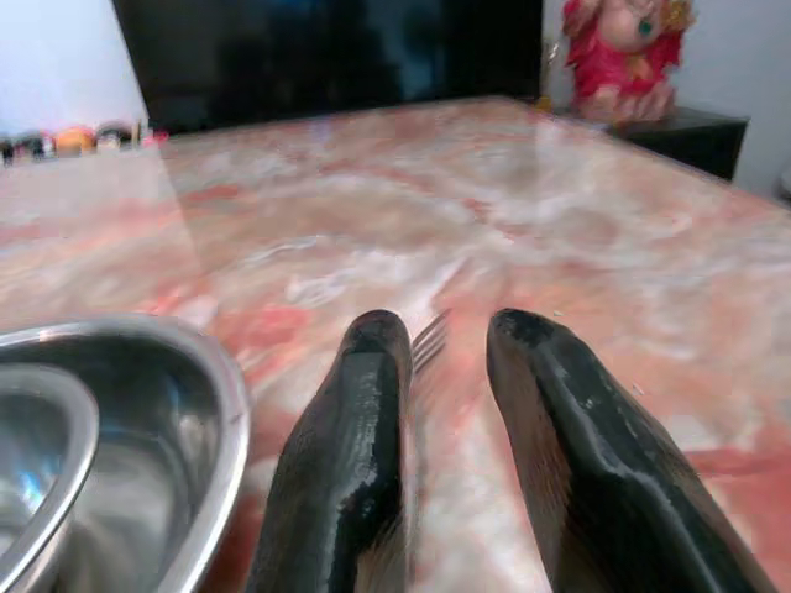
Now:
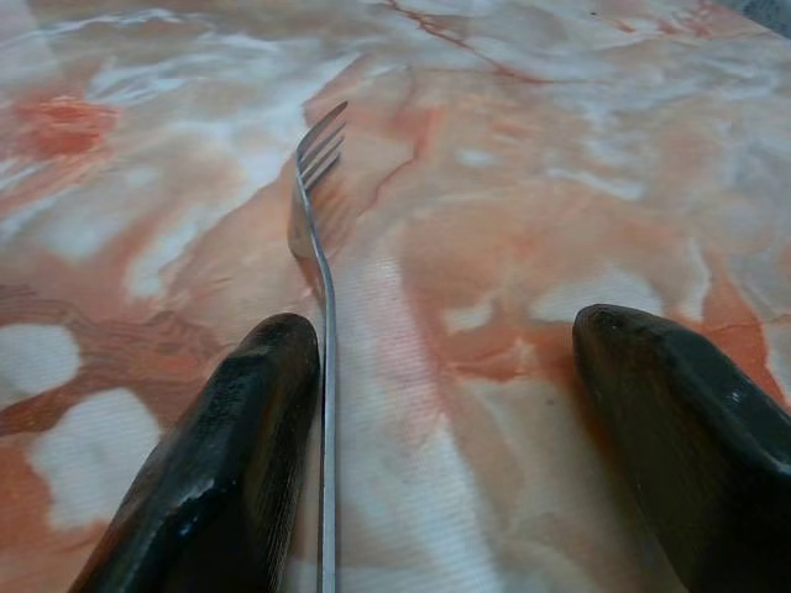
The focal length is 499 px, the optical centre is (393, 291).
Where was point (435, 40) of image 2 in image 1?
[518, 243]
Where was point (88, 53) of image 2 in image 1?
[278, 272]
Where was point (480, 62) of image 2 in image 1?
[553, 258]
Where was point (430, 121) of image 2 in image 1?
[525, 307]
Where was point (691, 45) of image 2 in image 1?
[725, 230]
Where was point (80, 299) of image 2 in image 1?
hidden
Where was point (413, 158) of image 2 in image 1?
hidden
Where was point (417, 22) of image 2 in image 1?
[502, 232]
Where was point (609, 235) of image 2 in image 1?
[673, 386]
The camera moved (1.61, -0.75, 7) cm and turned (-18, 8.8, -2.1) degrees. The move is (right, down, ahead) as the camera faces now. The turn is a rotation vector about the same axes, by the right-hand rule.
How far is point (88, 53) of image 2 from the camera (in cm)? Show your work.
Same point in image 1: (278, 272)
Lens distortion: small
Without the rotation = (278, 272) rotated by (18, -8.8, 2.1) degrees = (186, 95)
Shift in x = 186 − 88 = 98 px
Pixels from centre = 186 − 393 = -207 px
Depth = (focal length × move right − pixels from centre × move ahead) ÷ shift = (499 × 1.61 − (-207) × 7) ÷ 98 = (803.39 − (-1449)) ÷ 98 = 2252.39 ÷ 98 = 23.0 cm
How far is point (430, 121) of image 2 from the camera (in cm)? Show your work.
Same point in image 1: (525, 307)
Lens distortion: small
Without the rotation = (525, 307) rotated by (18, -8.8, 2.1) degrees = (451, 152)
Shift in y = 152 − 121 = 31 px
Pixels from centre = 152 − 291 = -139 px
Depth = (focal length × move down − pixels from centre × move ahead) ÷ shift = (499 × (-0.75) − (-139) × 7) ÷ 31 = (-374.25 − (-973)) ÷ 31 = 598.75 ÷ 31 = 19.3 cm
